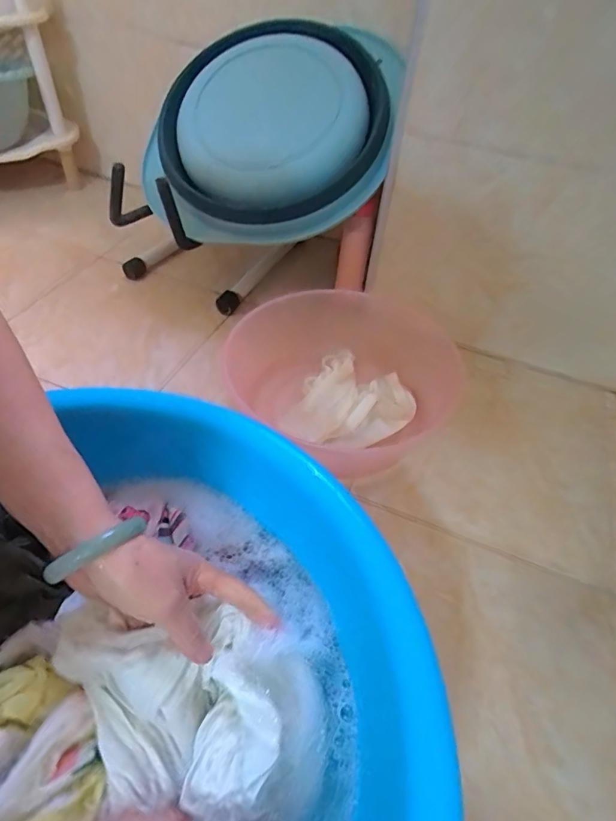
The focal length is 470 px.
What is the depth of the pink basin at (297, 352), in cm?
65.0
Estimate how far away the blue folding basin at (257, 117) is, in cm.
67.7
